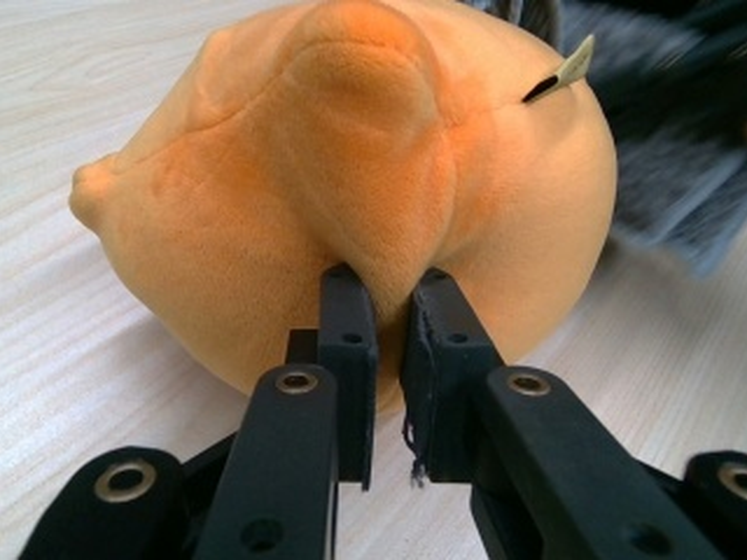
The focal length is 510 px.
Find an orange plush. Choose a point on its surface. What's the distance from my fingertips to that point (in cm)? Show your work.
Where the fingertips would meet: at (386, 309), depth ≈ 11.2 cm
Orange plush: at (341, 143), depth ≈ 9.1 cm
Ahead = object depth - fingertip depth = 9.1 - 11.2 = -2.1 cm
Right of the fingertips ≈ -1.0 cm
Down from the fingertips ≈ -3.1 cm
Distance = √(ahead² + right² + down²) = √((-2.1)² + (-1.0)² + (-3.1)²) = 3.9 cm
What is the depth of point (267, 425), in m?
0.063
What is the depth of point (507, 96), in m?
0.121
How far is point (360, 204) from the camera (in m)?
0.094
